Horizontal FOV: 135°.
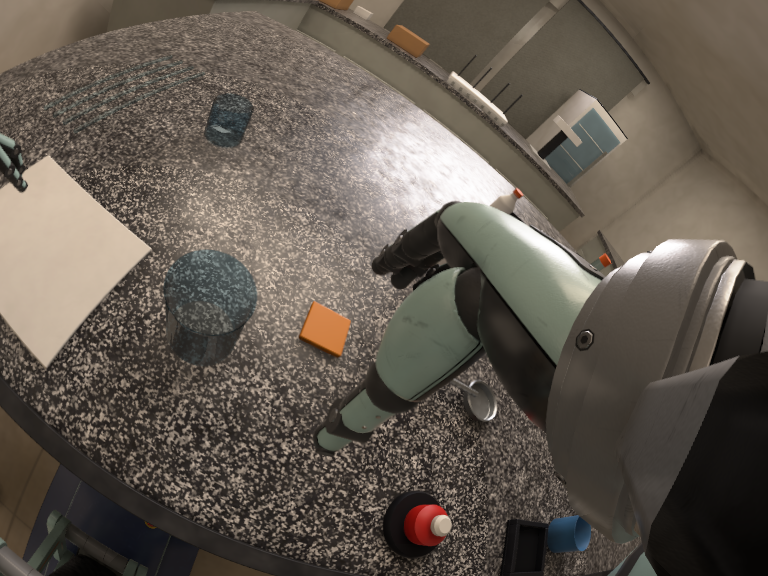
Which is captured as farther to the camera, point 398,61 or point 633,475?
point 398,61

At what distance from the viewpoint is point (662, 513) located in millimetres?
15

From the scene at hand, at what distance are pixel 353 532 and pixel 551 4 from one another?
17.329ft

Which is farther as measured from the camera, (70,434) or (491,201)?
(491,201)

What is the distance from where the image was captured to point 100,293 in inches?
13.31

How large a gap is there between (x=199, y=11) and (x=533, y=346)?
2.344m

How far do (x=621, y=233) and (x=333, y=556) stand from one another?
5886mm

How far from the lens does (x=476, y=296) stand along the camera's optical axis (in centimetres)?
8.6

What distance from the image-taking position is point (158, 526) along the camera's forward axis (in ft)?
0.784

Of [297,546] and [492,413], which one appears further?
[492,413]

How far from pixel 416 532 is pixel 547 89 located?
191.90 inches

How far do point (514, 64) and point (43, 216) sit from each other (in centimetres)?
477.5

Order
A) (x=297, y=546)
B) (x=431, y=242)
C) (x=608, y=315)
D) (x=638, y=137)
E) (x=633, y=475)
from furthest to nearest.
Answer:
(x=638, y=137), (x=297, y=546), (x=431, y=242), (x=608, y=315), (x=633, y=475)

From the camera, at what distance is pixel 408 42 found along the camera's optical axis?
247.7 cm

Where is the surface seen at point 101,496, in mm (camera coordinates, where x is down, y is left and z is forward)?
(603, 817, 549)

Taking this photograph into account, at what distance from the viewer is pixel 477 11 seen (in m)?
3.001

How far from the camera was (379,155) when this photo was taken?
0.984 m

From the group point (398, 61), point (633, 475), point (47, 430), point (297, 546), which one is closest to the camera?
point (633, 475)

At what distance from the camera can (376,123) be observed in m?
1.118

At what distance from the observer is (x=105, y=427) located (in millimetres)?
271

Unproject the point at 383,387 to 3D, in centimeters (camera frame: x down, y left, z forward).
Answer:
(3.4, 0.0, 10.8)

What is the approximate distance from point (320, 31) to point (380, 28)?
0.746 meters

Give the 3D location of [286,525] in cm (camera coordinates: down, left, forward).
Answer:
(31.3, 12.8, 33.8)
